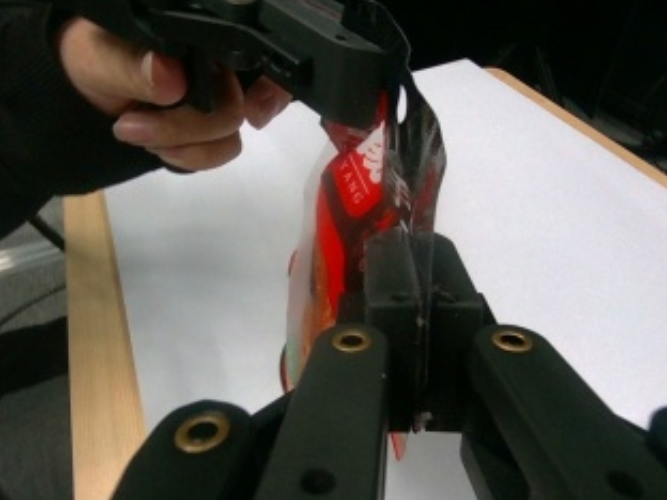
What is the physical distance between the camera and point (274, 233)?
16.78 inches

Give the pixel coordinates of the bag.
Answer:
[377, 184]

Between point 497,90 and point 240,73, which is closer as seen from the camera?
point 240,73

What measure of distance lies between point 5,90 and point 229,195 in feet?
0.866

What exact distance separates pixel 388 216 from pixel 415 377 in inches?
1.86

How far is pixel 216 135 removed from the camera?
20.8 cm

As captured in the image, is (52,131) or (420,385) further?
(52,131)

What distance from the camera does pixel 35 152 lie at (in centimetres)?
22.4

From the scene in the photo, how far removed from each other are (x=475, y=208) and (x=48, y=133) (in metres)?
0.343

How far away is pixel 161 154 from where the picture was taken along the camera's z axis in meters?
0.214

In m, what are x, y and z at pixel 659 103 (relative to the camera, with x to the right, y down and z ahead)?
(1.023, -0.459, 1.391)

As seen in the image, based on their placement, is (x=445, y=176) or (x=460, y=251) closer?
(x=460, y=251)

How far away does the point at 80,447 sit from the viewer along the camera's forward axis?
319 millimetres

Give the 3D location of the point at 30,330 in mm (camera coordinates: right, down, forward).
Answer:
(-303, 81, 480)

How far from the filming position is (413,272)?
0.090 meters

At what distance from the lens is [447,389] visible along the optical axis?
8.3 cm

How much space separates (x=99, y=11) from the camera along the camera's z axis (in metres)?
0.151

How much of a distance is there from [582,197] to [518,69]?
1.251 meters
